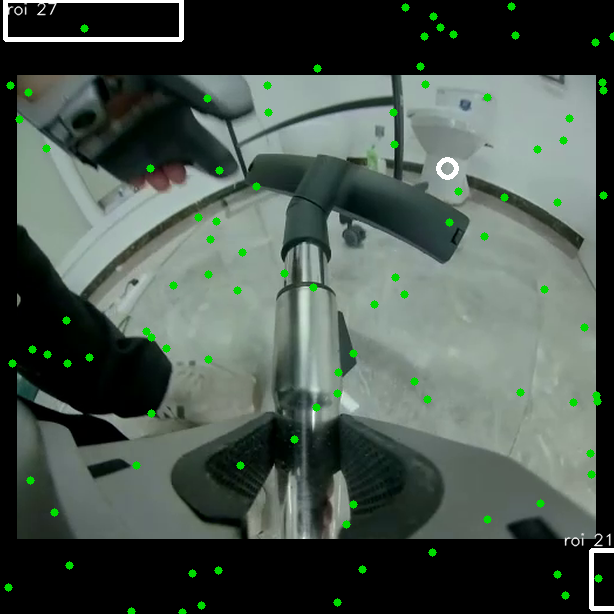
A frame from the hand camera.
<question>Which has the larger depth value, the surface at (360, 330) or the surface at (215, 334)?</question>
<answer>the surface at (215, 334)</answer>
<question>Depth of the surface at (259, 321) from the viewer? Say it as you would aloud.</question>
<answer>three hundred seventy-three millimetres</answer>
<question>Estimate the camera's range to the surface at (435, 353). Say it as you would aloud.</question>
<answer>two hundred fifty-six millimetres</answer>
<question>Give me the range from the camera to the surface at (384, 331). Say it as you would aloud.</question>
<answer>three hundred two millimetres</answer>
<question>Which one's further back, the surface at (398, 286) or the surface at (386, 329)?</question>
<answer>the surface at (398, 286)</answer>
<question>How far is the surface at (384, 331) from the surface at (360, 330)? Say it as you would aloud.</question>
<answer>forty-three millimetres</answer>
